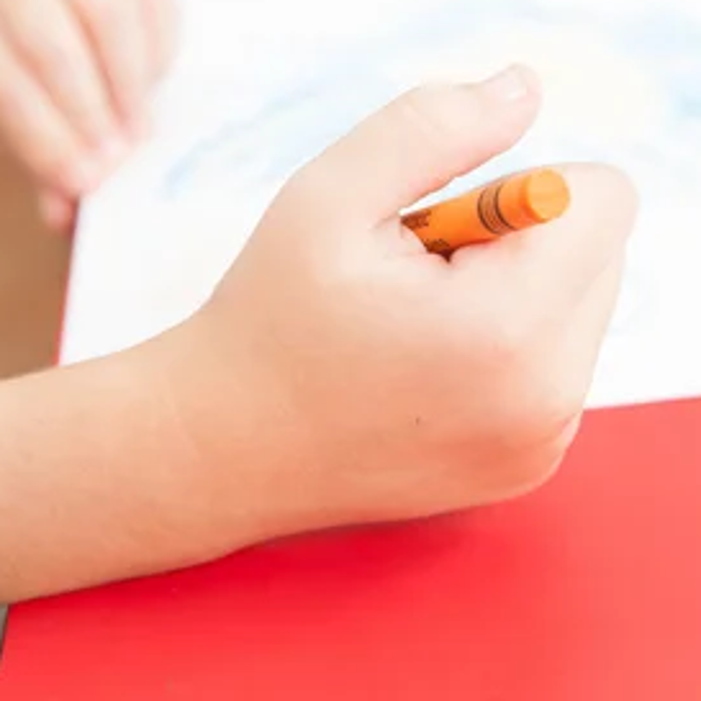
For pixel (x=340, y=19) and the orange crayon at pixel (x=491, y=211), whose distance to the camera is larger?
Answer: Pixel (x=340, y=19) is farther.
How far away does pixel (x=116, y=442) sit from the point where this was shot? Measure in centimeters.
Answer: 33.6 centimeters.
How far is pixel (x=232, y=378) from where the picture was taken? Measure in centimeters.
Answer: Roughly 33.2 centimeters from the viewpoint.
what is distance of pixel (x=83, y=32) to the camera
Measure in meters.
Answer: Estimated at 0.431 meters.
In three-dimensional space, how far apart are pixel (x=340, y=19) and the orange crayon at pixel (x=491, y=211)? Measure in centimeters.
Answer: About 13.1 centimeters, straight-line.
